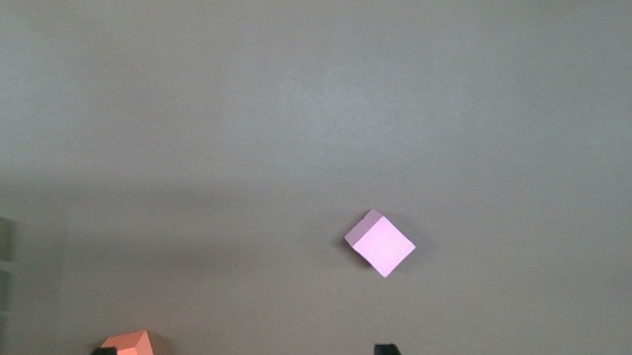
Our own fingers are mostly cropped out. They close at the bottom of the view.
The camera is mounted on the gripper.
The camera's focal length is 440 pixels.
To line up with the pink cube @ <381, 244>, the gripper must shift right.
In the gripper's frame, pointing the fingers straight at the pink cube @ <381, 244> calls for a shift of 154 millimeters to the right and 55 millimeters down.
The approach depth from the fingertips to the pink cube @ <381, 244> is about 402 millimeters.
